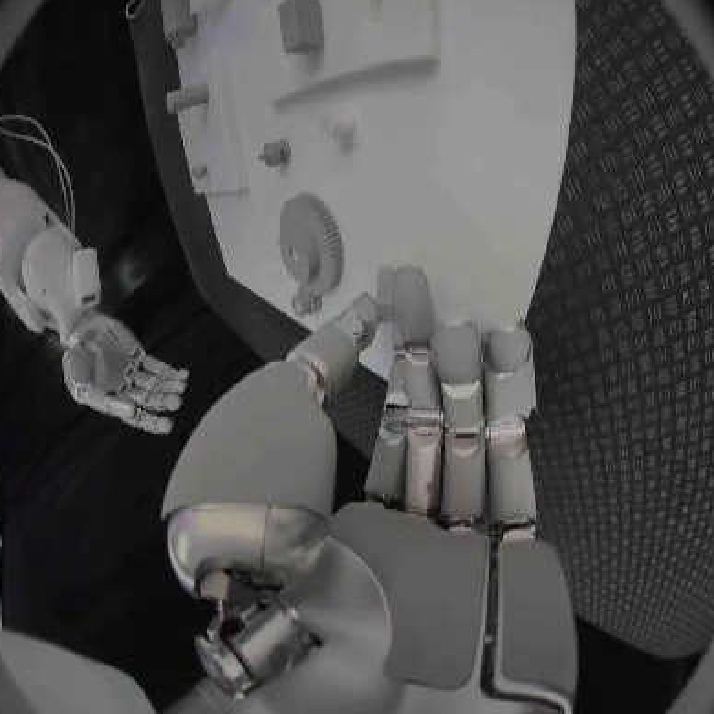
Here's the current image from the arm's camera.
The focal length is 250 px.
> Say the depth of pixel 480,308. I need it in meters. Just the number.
0.115
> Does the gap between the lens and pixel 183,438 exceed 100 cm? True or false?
false
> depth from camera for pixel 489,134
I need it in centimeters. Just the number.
7.4
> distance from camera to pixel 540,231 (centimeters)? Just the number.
7.9
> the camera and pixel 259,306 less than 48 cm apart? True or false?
true
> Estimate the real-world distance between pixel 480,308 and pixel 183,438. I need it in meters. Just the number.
0.841
